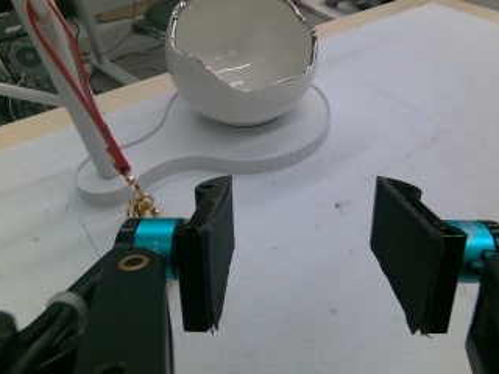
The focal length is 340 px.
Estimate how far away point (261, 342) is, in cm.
19.8
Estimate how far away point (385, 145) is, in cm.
32.9
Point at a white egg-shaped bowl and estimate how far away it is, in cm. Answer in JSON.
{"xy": [240, 42], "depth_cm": 34.9}
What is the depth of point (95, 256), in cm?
23.9
